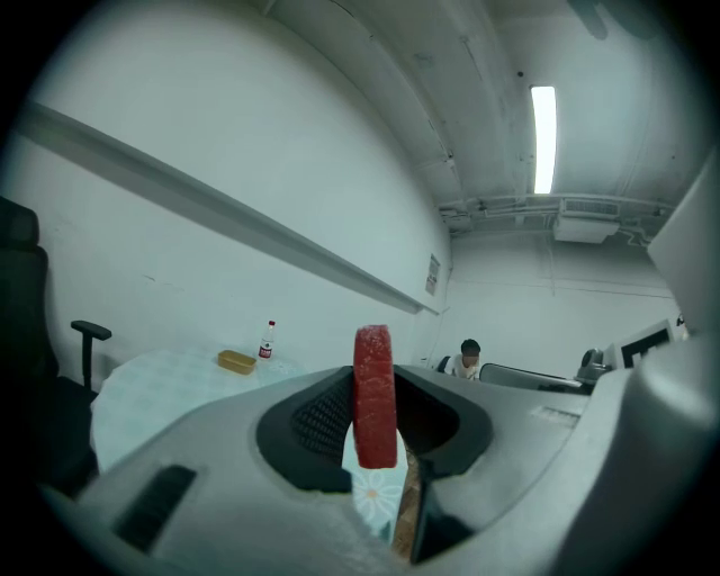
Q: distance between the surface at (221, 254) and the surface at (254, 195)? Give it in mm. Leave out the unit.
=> 369
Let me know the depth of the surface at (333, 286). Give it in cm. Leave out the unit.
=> 133.3
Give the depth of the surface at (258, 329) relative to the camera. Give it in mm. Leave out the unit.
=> 932
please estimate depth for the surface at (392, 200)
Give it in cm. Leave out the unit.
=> 155.3
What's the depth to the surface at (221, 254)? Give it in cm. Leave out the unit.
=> 75.8
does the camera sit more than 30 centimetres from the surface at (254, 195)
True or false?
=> true
